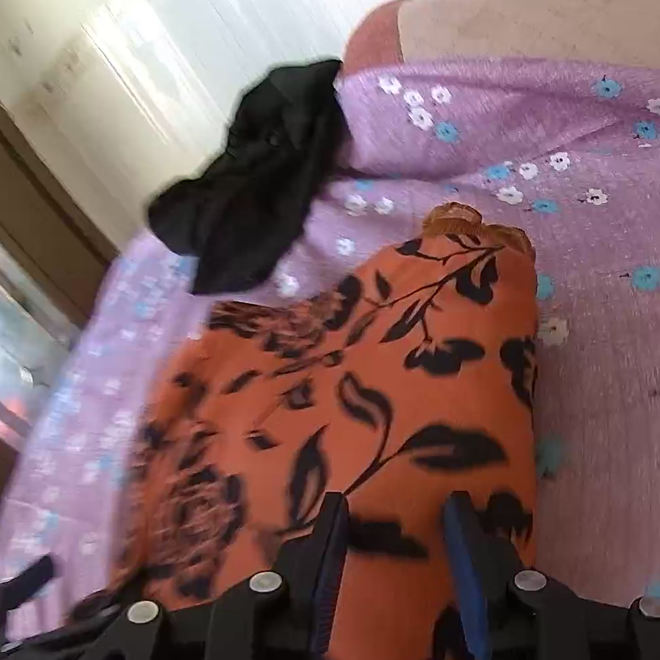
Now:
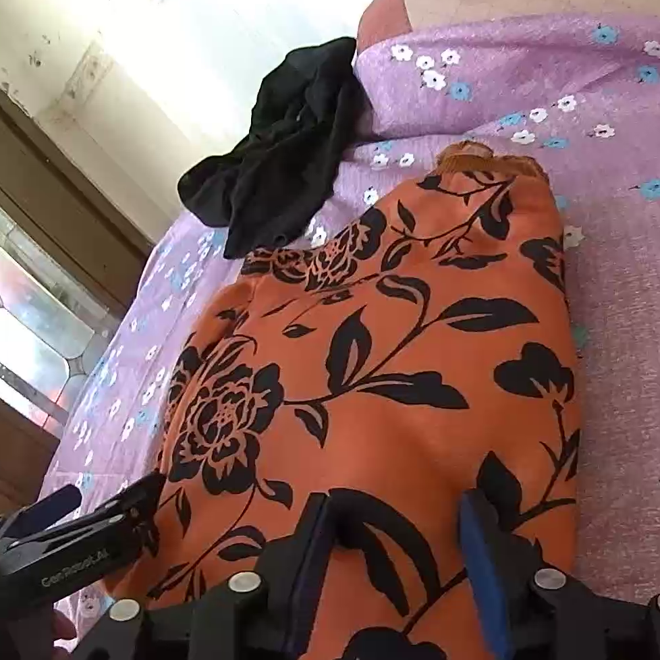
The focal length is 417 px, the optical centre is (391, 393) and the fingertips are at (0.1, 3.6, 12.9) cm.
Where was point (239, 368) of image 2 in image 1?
[205, 468]
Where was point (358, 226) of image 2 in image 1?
[332, 293]
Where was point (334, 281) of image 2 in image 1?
[300, 348]
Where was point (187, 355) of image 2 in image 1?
[153, 430]
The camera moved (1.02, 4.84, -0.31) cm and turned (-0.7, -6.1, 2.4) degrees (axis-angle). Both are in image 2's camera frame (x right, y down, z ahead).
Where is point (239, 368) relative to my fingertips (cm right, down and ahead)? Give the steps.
Match in image 1: (205, 468)
Lens distortion: large, but it mostly cancels out here
Without the rotation = (205, 468) rotated by (0.7, 6.1, -2.4) degrees = (259, 466)
Parallax in y = 466 − 368 = 98 px
Pixels from centre = 466 − 393 = 73 px
Depth = (focal length × move down − pixels from centre × move ahead) ÷ parallax = (417 × 4.84 − 73 × (-0.31)) ÷ 98 = (2018.28 − (-22.63)) ÷ 98 = 2040.91 ÷ 98 = 20.8 cm
Right of the camera ≈ -8.0 cm
Down from the camera ≈ -1.3 cm
From the fingertips = (right, down, depth) − fingertips = (-8.0, -1.3, 20.8) − (0.1, 3.6, 12.9) = (-8.1, -4.9, 7.9) cm
Would the fingertips close on that exact spot? no
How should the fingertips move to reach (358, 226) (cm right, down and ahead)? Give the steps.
Match in image 1: (332, 293)
Lens distortion: too large to triangulate
Depth ≈ 23.0 cm
Right of the camera ≈ -2.0 cm
Down from the camera ≈ -9.8 cm
From the fingertips = (right, down, depth) − fingertips = (-2.0, -9.8, 23.0) − (0.1, 3.6, 12.9) = (-2.1, -13.4, 10.1) cm
Would the fingertips close on that exact spot? no
